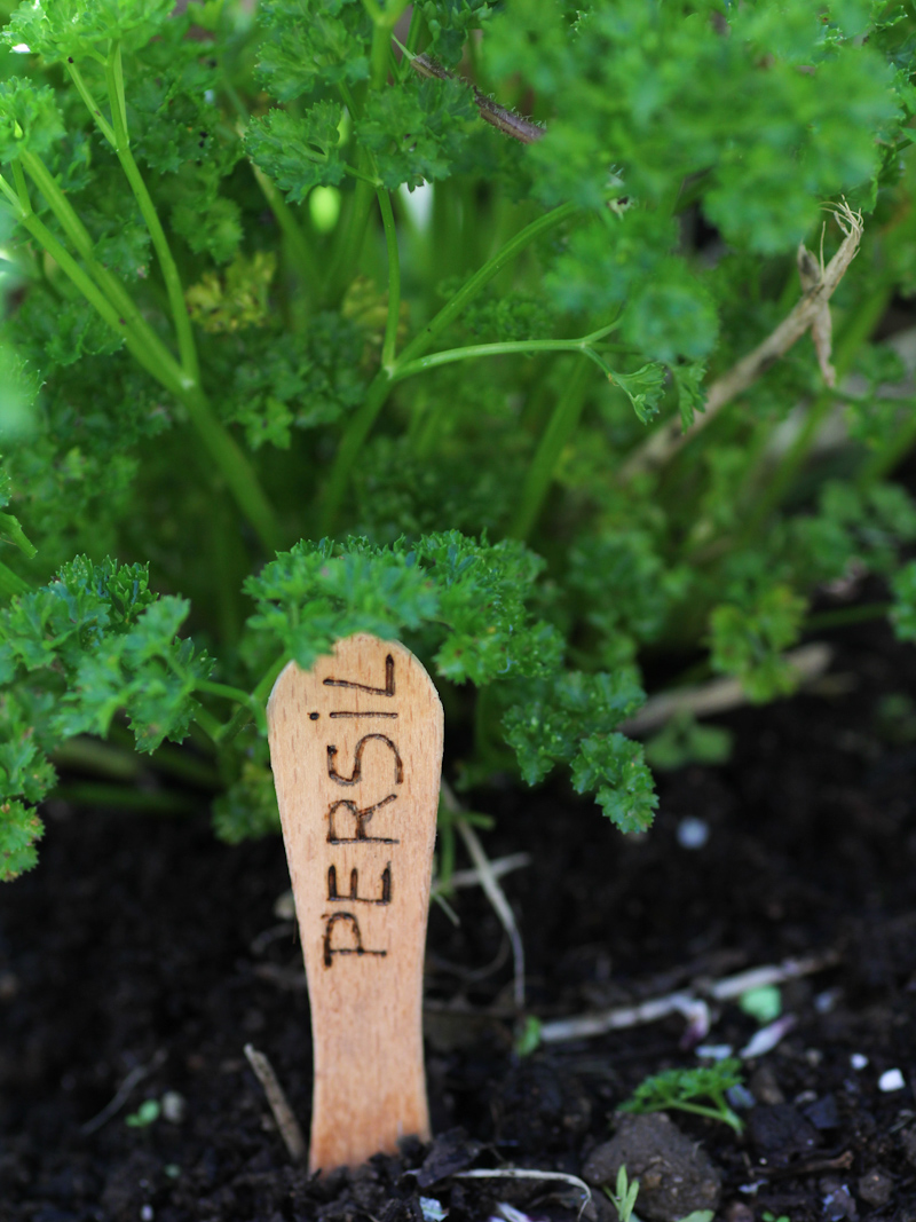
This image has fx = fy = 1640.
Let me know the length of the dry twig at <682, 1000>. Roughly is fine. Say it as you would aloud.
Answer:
two inches
